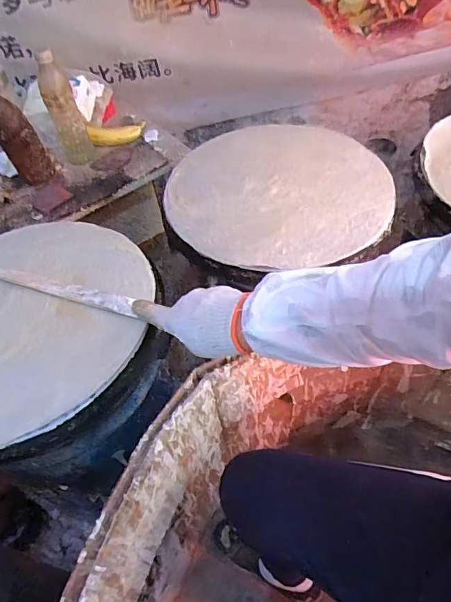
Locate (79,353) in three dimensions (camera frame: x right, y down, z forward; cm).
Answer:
(-19.6, 7.0, 57.4)

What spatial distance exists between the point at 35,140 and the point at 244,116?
0.640 metres

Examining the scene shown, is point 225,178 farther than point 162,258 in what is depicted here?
No

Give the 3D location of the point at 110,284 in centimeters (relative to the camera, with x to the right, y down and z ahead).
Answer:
(-17.1, -2.5, 63.7)

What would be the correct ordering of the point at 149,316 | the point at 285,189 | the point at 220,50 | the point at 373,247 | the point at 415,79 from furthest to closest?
the point at 415,79, the point at 220,50, the point at 285,189, the point at 373,247, the point at 149,316

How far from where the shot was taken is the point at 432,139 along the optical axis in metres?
0.805

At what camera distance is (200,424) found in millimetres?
673

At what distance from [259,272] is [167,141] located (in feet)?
1.769

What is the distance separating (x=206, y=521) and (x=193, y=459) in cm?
35.2

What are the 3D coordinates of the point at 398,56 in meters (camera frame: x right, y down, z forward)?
(0.496, -0.697, 1.210)

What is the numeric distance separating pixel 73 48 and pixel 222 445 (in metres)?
1.044

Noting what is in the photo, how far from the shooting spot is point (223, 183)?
0.754 metres

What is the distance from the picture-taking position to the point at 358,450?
46.12 inches

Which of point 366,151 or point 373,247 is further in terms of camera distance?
point 366,151

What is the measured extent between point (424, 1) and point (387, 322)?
1155 mm

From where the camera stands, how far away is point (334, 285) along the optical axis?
16.30 inches

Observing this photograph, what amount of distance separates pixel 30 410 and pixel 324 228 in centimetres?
49.0

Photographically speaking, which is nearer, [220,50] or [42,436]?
[42,436]

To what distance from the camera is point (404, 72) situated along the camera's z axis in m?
1.251

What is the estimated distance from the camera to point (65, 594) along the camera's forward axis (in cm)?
49.1

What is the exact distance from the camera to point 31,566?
26.47 inches

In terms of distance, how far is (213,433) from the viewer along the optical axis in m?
0.735

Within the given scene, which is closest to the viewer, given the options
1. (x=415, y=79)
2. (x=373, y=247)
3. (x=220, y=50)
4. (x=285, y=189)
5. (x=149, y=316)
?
(x=149, y=316)
